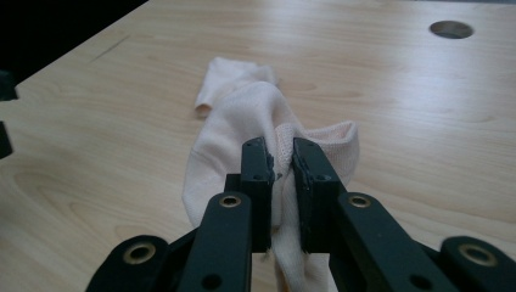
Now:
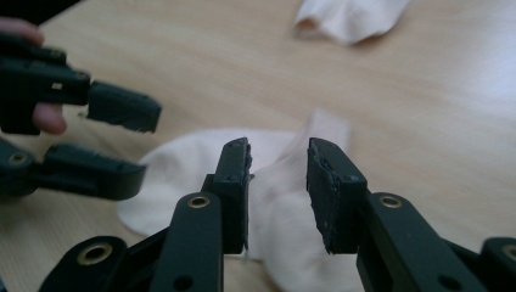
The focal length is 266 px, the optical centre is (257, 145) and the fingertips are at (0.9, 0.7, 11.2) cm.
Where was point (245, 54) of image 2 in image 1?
[157, 134]
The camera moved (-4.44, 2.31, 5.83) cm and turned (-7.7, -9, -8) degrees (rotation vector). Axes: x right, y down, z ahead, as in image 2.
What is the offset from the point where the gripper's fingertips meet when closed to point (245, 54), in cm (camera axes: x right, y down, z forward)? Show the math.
Match in image 1: (157, 134)
Lens distortion: small
Without the rotation = (157, 134) rotated by (7.7, 9, 8) degrees = (206, 88)
Parallax in x = 206 − 245 = -39 px
Pixels from centre = 206 − 257 = -51 px
Depth = (focal length × move right − pixels from centre × move ahead) / parallax = (266 × (-4.44) − (-51) × 5.83) / (-39) = (-1181.04 − (-297.33)) / (-39) = -883.71 / (-39) = 22.7 cm
Right of the camera = (x − centre x) × depth / focal length = (245 − 257) × 22.7 / 266 = -1.0 cm
Down from the camera = (y − centre y) × depth / focal length = (54 − 145) × 22.7 / 266 = -7.8 cm
Offset = (right, down, depth) − fingertips = (-1.0, -7.8, 22.7) − (0.9, 0.7, 11.2) = (-1.9, -8.5, 11.5) cm
Would the fingertips close on that exact spot? no
